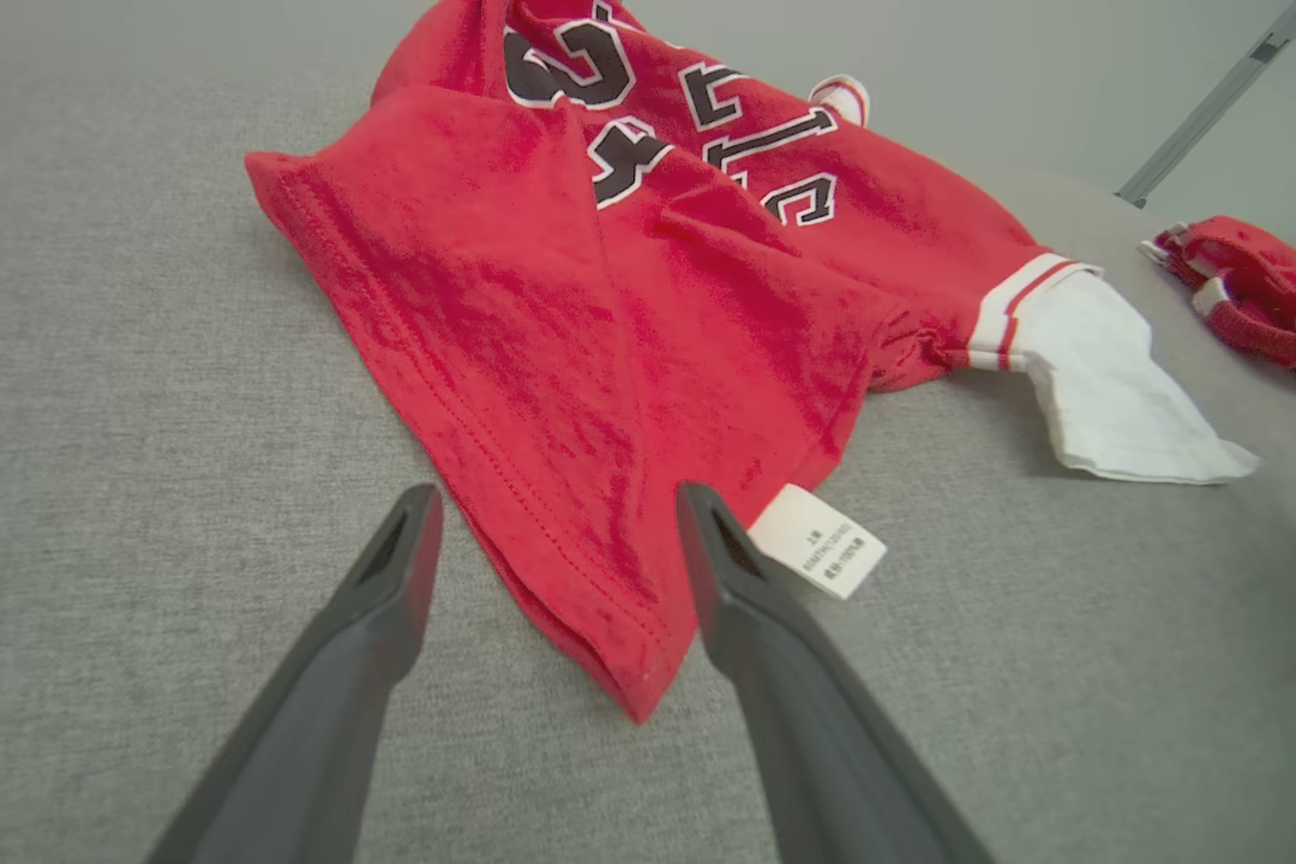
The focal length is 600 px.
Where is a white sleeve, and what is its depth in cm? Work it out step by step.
Location: (1129, 427)
Edges: (1028, 299), (1176, 482)
Size in the image = sqrt((1176 - 1028)^2 + (482 - 299)^2) = 235 px
True size: about 9.5 cm
Depth = focal length * true size / size in the image = 600 * 9.5 / 235 = 24.3 cm
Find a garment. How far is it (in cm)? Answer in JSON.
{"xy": [634, 259], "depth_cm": 22.6}
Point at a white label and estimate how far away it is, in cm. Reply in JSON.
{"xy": [804, 532], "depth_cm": 15.7}
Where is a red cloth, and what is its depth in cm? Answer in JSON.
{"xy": [1221, 250], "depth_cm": 34.6}
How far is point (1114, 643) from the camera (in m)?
0.18
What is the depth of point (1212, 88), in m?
0.84
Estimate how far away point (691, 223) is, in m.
0.23
